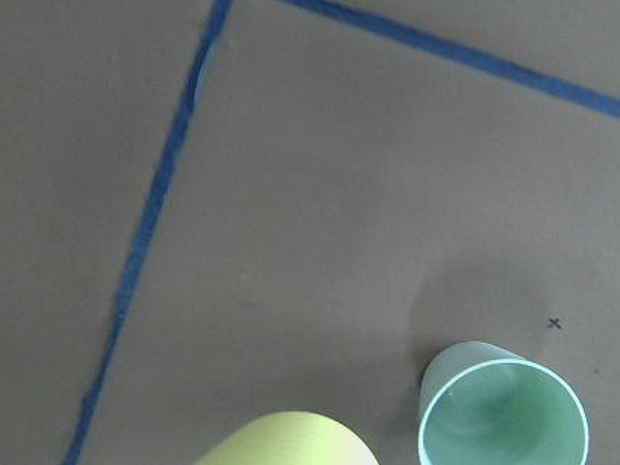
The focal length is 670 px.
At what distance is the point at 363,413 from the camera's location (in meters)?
0.384

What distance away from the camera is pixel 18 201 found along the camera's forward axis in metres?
0.389

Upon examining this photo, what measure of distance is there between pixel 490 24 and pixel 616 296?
16.7 cm

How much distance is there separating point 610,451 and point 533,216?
144mm

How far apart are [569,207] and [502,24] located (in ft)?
0.351

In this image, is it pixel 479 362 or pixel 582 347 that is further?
pixel 582 347

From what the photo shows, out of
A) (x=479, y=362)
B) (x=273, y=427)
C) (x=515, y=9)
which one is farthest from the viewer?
(x=515, y=9)

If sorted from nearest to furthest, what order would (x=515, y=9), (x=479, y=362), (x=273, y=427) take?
(x=273, y=427) < (x=479, y=362) < (x=515, y=9)

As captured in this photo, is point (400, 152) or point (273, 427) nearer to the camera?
point (273, 427)

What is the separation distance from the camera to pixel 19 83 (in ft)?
1.262

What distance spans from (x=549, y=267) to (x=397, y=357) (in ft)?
0.326

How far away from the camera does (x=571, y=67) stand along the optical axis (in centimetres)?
36.6

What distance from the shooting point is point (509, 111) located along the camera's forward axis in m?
0.369

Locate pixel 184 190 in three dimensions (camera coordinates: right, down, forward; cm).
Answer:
(-7.0, -2.4, 38.3)

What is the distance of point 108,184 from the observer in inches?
15.17

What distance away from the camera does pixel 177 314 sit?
387 mm

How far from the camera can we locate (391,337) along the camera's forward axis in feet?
1.248

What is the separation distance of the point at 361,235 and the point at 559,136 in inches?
4.80

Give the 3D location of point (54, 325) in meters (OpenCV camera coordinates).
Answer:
(-0.146, 0.054, 0.391)

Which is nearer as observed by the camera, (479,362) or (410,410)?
(479,362)

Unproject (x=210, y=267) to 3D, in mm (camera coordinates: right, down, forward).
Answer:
(-56, 20, 385)

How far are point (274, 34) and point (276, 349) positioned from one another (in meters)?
0.175

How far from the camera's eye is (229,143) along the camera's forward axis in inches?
14.95
